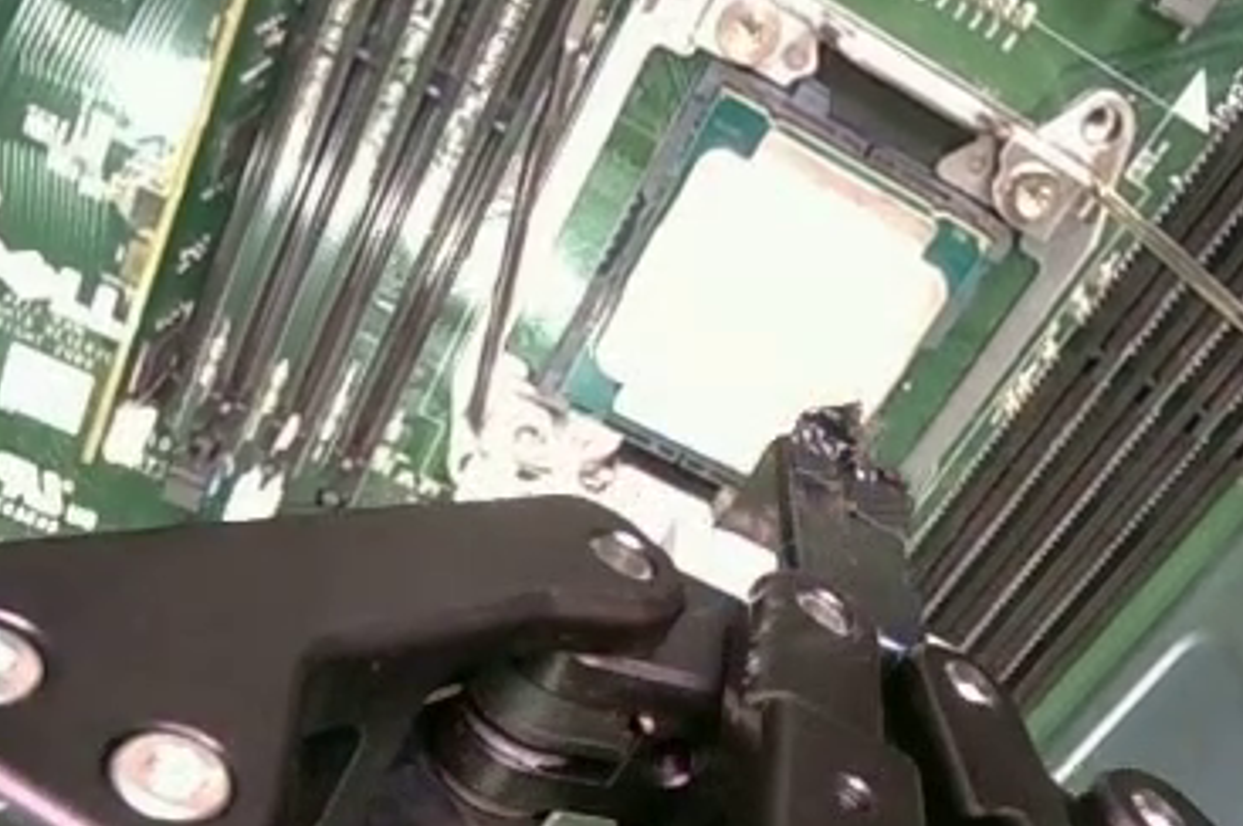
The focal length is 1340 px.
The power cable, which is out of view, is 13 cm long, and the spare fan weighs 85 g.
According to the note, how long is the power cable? The power cable is 13 cm long.
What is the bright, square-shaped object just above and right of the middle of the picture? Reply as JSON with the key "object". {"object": "cpu"}
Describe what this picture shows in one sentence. A black robotic gripper reaches over a green circuit board, with its tip near a shiny processor in a socket flanked by rows of long dark slots.
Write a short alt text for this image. Black gripper over a computer motherboard with a processor in its socket.
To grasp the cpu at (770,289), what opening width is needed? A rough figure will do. 4 cm.
